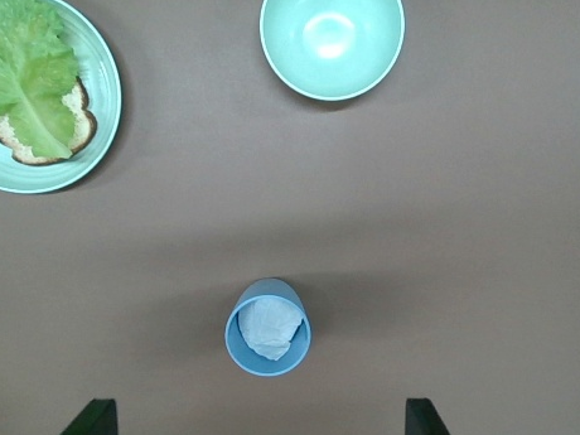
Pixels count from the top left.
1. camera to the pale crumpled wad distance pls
Around 495 millimetres
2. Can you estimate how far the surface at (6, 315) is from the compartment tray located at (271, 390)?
I can't spot any compartment tray.
